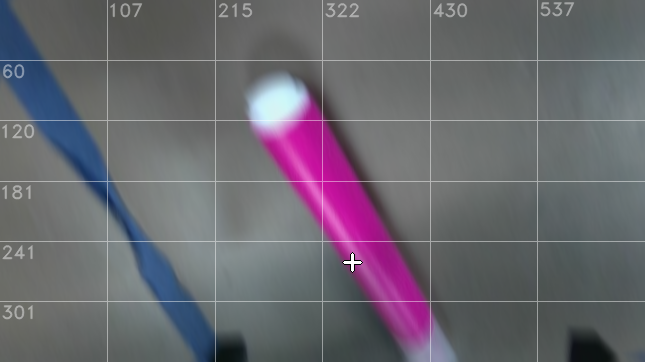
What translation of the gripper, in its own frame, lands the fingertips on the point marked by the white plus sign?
0.6 inches left / 1.2 inches up / 0.4 inches back.
